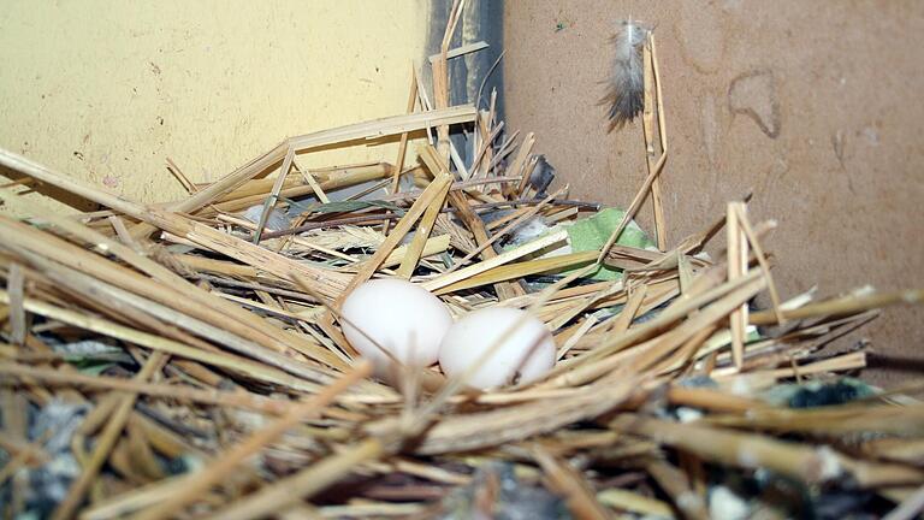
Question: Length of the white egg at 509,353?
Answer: 3.7 cm

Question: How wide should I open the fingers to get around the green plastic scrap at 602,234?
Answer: 3.4 cm

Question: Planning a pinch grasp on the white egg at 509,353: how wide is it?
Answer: 2.5 cm

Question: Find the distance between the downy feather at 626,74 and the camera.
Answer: 43.9 cm

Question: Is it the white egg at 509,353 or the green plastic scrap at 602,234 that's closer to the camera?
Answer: The white egg

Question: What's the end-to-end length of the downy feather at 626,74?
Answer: 4.2 cm

